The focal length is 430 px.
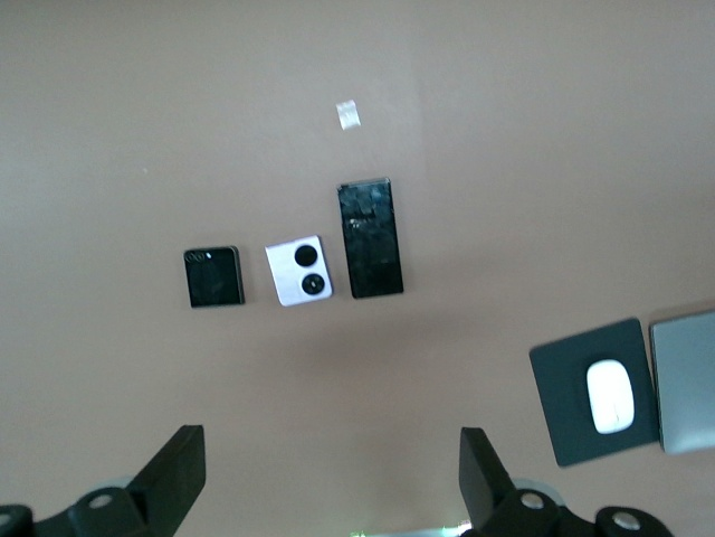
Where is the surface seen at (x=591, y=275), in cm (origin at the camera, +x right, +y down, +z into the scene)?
(32.0, 0.3, 59.9)

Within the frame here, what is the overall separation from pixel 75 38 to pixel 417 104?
43.9 cm

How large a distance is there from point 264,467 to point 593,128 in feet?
2.205

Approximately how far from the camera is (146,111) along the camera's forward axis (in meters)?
0.560

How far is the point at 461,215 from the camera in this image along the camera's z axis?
1.920 ft

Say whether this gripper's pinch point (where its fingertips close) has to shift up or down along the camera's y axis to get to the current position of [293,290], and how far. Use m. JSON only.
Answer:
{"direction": "up", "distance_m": 0.039}

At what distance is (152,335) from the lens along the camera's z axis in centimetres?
62.3

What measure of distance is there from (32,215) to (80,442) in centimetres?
34.6

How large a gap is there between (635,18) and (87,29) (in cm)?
68.2

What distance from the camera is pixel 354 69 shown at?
548 mm

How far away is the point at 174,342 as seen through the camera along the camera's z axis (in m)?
0.625

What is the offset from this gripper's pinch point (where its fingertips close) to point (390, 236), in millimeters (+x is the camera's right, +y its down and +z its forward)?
(50, -112, 419)

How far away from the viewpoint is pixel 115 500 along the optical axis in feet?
0.345

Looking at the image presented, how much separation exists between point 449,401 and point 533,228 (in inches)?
10.80

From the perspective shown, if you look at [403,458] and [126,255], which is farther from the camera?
[403,458]

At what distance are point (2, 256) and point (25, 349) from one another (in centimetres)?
13.8

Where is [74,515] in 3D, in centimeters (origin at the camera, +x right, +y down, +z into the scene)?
(-6.7, 5.6, 10.0)

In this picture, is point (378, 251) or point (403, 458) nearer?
point (378, 251)

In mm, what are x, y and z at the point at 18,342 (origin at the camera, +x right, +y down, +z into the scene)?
(-500, 101, 626)

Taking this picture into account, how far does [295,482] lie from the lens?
2.191ft

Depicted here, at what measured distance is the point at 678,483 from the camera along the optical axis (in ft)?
2.179

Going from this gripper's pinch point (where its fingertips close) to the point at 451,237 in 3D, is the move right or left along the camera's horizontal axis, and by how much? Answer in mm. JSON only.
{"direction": "right", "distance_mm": 134}

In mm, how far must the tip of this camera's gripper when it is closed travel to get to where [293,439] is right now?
531

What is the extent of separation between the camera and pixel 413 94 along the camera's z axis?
21.80 inches

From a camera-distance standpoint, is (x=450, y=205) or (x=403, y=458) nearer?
(x=450, y=205)
